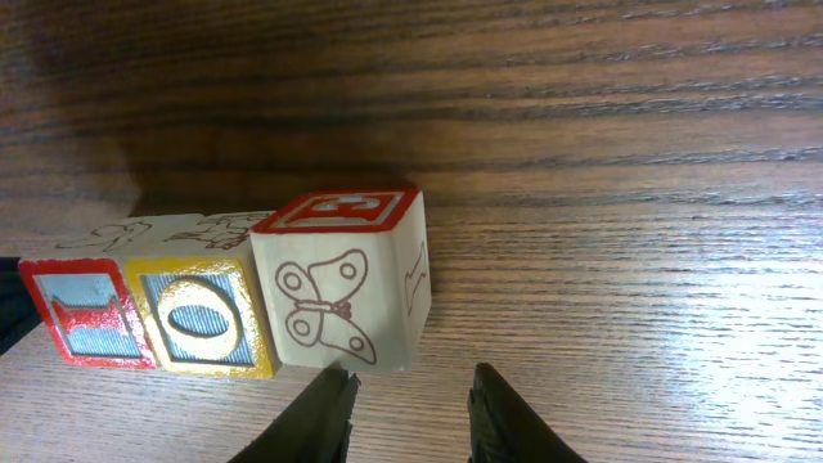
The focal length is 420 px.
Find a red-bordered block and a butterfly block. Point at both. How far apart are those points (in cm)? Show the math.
Red-bordered block: at (355, 211), depth ≈ 8.6 cm
Butterfly block: at (341, 256), depth ≈ 7.6 cm
Difference across the image ≈ 0.9 cm
Depth difference = 8.6 - 7.6 = 1.0 cm
Distance = √(difference across the image² + depth difference²) = √(0.9² + 1.0²) = 1.3 cm
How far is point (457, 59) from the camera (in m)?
0.089
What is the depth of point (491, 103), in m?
0.090
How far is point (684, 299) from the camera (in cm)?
9.6
